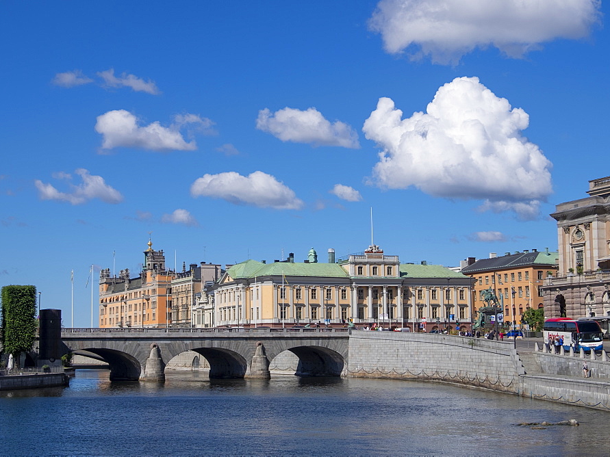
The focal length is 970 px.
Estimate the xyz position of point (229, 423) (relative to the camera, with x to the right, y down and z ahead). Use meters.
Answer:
(-5.80, 15.06, 74.87)

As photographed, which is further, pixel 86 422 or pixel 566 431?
pixel 86 422

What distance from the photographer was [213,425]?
73.6 m

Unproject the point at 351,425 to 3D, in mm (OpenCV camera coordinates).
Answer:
(3462, 14689, 72251)

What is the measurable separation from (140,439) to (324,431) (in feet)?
42.6

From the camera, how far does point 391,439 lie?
212ft

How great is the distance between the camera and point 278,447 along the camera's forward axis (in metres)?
62.5

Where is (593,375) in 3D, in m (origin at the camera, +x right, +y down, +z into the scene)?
(23.34, 11.92, 78.51)

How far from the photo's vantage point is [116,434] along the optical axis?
69.5m

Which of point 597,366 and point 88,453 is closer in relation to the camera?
point 88,453

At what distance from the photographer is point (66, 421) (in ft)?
249

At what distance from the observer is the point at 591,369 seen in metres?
78.7

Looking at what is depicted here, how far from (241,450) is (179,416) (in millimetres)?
19297

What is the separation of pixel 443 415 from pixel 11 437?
108 feet

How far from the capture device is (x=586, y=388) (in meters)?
73.6

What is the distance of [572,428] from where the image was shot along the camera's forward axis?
64.8 m

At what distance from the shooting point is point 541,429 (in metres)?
65.4

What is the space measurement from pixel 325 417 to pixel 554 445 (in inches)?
906

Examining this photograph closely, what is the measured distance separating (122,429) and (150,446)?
892 centimetres

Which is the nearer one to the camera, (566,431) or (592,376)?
(566,431)

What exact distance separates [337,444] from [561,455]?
565 inches
